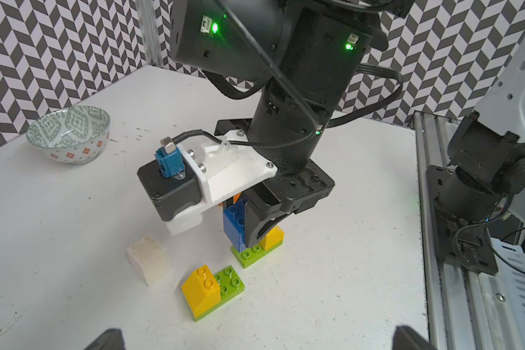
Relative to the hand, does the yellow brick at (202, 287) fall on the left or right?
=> Compared with the jaws, the yellow brick at (202, 287) is off to the left.
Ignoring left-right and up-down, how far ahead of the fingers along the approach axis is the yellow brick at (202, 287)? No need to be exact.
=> Ignoring sideways offset, the yellow brick at (202, 287) is ahead of the fingertips along the tool axis by 6 in.
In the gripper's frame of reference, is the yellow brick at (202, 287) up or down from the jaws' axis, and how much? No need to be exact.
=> The up/down offset of the yellow brick at (202, 287) from the tool axis, in the tool frame, is 5 in down.
